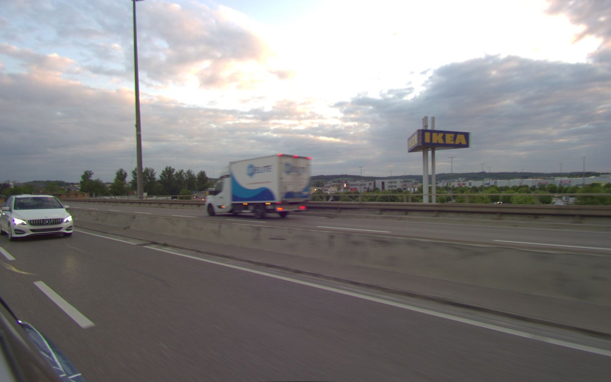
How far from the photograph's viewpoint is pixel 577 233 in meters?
9.48

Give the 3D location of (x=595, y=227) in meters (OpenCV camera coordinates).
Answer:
(9.48, 1.16, 10.21)

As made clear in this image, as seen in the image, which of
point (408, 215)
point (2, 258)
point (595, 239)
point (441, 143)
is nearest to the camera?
point (2, 258)

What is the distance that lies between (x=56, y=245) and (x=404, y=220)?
12951 mm

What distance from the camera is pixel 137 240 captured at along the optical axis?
1044cm

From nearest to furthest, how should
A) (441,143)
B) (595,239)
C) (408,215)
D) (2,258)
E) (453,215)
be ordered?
(2,258), (595,239), (453,215), (408,215), (441,143)

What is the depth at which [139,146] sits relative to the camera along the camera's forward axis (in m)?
48.7

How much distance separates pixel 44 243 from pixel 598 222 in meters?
18.2

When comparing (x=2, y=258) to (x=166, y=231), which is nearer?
(x=2, y=258)

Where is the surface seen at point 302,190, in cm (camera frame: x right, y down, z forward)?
(7, 4, 1381)

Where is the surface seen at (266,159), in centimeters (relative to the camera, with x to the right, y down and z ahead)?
(-169, -145, 1548)

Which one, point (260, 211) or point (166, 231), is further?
point (260, 211)

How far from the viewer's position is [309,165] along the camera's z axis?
1425 cm

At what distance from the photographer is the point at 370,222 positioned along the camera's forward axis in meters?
14.0

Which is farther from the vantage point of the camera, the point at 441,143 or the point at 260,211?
the point at 441,143

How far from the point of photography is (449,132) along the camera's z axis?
210 feet

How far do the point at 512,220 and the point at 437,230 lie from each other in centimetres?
375

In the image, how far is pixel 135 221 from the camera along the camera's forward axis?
12.7 m

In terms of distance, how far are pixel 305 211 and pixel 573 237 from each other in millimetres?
9236

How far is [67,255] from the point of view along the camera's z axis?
797 cm

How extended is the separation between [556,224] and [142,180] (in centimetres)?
5061

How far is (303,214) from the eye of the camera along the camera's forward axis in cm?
1643

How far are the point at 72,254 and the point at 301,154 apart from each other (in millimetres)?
8850
